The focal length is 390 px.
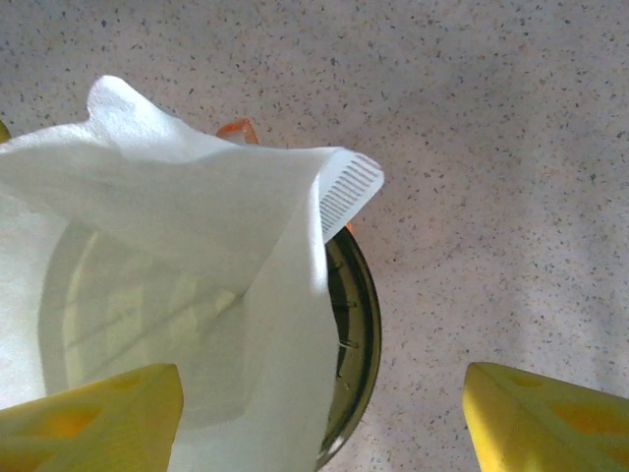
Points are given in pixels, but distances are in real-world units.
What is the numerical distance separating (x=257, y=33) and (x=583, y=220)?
25.2 centimetres

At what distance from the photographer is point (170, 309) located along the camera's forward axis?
0.131 m

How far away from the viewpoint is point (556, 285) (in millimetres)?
264

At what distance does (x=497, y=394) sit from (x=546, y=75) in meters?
0.249

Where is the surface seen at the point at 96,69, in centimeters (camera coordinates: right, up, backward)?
(-14.9, 11.6, -25.9)

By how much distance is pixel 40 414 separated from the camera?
68 millimetres

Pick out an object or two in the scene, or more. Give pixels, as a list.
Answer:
- white paper coffee filter (197, 256)

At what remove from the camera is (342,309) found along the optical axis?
0.104 m

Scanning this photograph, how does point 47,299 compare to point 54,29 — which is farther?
point 54,29

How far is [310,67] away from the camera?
25.4 centimetres

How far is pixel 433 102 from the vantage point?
25.3cm

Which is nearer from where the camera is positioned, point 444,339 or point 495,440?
point 495,440

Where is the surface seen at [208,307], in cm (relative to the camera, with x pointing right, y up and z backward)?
(-3.8, -2.4, -13.6)

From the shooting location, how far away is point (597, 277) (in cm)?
26.3

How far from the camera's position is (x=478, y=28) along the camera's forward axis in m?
0.247

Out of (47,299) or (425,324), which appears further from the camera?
(425,324)

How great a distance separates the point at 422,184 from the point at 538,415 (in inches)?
8.25

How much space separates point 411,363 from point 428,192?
12.2cm
